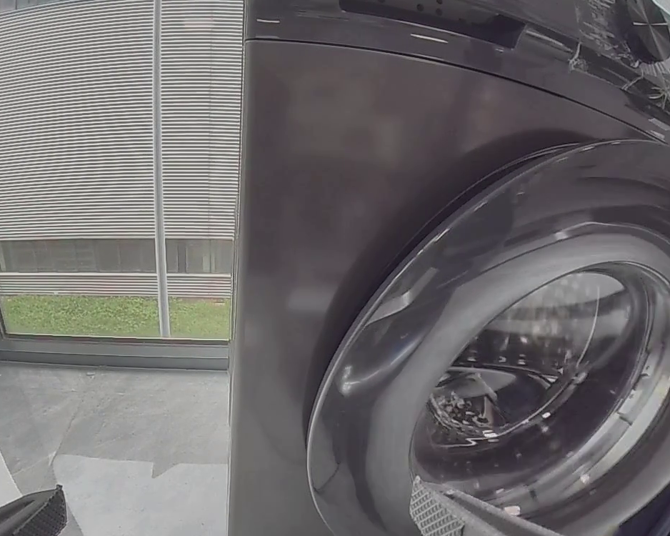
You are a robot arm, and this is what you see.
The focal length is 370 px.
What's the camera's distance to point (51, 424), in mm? about 672 millimeters
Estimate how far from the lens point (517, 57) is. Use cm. about 22 centimeters
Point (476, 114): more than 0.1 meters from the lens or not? yes
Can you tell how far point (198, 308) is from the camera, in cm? about 102 centimeters
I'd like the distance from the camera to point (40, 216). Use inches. about 32 inches
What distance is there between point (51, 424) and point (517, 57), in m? about 1.04 meters
